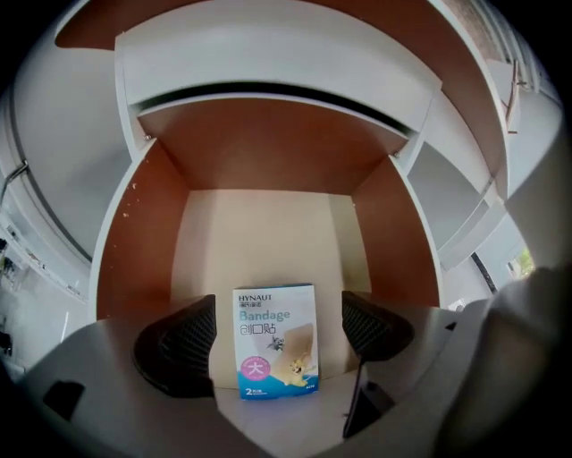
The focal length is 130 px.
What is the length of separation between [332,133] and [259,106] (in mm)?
83

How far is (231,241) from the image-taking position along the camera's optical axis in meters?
0.183

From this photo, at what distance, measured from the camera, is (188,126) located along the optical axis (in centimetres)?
10.2

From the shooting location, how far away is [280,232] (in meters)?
0.198

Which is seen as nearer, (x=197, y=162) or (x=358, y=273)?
(x=197, y=162)

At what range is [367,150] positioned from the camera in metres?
0.147

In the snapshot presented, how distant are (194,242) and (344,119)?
244 mm

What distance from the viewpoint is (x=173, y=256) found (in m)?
0.162

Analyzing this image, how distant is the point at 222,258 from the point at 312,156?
0.594ft

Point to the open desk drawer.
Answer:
[135, 250]

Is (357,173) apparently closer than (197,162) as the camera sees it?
No

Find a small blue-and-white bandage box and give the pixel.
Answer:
(275, 342)

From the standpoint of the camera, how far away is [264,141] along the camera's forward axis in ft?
0.452

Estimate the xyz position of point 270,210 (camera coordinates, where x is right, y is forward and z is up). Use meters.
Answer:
(-0.022, 0.207, 0.028)

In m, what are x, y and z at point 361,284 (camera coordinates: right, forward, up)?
(0.122, 0.188, -0.090)

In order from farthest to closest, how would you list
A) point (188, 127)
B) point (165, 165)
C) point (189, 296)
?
point (189, 296)
point (165, 165)
point (188, 127)

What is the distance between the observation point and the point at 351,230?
218mm

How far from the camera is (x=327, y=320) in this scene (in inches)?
6.48

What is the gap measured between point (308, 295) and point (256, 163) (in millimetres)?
187
